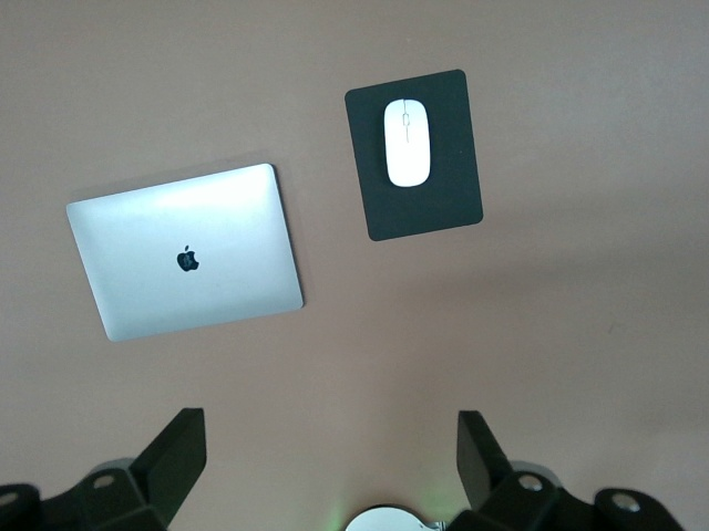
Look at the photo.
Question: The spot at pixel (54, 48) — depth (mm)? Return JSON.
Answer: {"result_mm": 570}

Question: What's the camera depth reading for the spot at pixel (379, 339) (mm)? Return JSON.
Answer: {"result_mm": 652}

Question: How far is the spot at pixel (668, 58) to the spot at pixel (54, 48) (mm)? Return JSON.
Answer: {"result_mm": 816}

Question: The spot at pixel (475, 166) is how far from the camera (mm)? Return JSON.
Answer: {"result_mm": 596}

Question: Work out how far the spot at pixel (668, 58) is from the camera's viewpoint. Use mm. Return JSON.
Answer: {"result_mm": 564}

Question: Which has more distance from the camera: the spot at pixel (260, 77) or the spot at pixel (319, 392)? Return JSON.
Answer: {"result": "spot at pixel (319, 392)"}

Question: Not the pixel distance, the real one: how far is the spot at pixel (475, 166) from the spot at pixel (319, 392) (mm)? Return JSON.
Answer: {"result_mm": 411}

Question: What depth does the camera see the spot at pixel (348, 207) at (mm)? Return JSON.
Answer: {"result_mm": 611}

